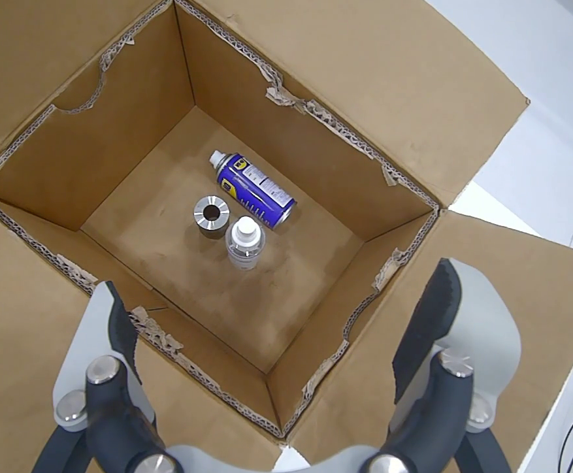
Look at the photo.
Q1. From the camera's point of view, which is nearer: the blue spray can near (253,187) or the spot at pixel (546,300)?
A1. The spot at pixel (546,300).

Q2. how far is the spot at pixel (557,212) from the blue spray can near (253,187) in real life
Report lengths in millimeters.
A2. 1427 millimeters.

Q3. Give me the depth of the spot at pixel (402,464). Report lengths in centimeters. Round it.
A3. 6 centimeters.

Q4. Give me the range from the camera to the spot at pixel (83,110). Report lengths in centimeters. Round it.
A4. 28 centimeters.

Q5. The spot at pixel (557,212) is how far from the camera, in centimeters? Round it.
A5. 123 centimeters.

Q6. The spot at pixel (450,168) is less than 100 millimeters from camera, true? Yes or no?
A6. No.

